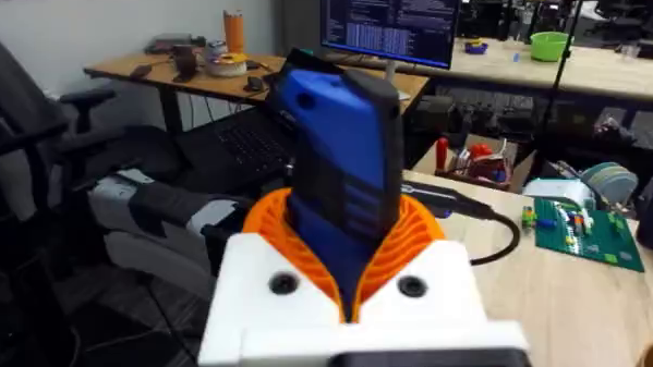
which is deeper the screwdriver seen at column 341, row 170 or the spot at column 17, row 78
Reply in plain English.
It's the spot at column 17, row 78.
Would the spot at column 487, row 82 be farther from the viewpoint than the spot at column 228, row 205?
yes
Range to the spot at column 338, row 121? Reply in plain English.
Approximately 15.0 centimeters.
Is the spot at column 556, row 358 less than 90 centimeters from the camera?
yes
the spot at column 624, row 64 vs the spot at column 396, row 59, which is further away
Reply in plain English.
That would be the spot at column 624, row 64.
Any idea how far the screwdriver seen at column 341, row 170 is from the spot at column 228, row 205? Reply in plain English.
Best guess: 29.4 centimeters.
